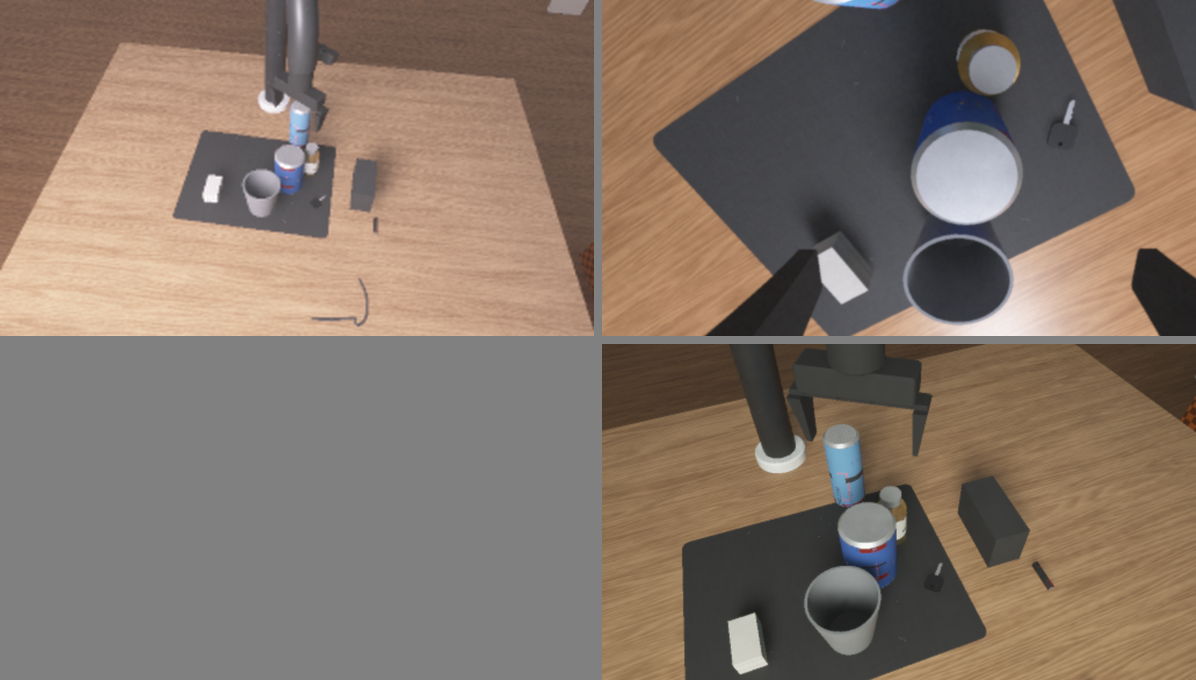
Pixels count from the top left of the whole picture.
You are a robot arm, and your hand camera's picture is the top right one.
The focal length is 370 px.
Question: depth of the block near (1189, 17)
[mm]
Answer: Its depth is about 216 mm.

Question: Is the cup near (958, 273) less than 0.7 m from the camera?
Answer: Yes

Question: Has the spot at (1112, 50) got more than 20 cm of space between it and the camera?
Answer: Yes

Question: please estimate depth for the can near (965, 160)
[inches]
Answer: I'd say 9.2 in.

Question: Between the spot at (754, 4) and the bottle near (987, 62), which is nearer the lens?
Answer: The bottle near (987, 62) is the nearer one.

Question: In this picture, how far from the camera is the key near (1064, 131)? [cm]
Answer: It's roughly 32.2 cm from the lens.

